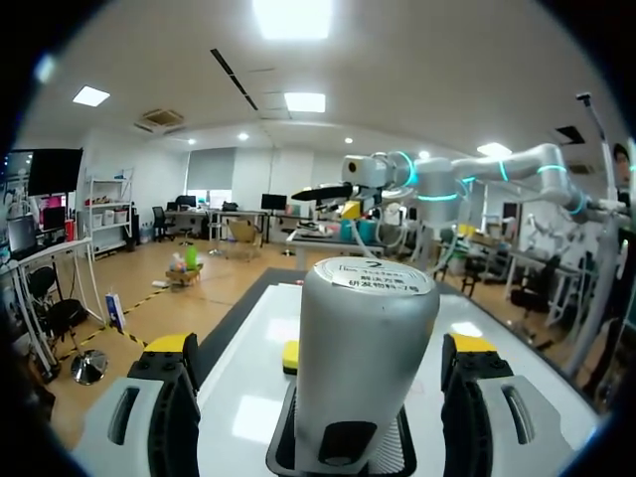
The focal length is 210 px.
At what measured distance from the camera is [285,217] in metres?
4.591

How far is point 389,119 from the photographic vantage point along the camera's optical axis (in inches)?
117.24

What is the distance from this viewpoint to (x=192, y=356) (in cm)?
7.4

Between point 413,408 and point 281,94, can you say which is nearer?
point 413,408

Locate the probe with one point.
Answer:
[367, 339]

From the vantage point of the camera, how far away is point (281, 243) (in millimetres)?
5152

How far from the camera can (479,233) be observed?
3526 mm

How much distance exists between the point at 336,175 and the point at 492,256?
13.434 ft

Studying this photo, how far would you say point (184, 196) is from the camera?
4617 millimetres

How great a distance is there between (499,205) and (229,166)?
6951 mm

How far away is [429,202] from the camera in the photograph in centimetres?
45.3

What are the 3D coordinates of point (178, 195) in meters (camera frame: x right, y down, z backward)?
(-4.045, -1.416, -4.755)

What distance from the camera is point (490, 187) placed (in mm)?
3832

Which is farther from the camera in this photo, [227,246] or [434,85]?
[227,246]

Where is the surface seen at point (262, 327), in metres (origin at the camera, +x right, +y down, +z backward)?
(-0.110, 0.149, -0.353)

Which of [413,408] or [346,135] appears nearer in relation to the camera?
[413,408]

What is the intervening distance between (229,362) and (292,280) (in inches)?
14.92

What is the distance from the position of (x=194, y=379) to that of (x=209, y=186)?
5779 mm
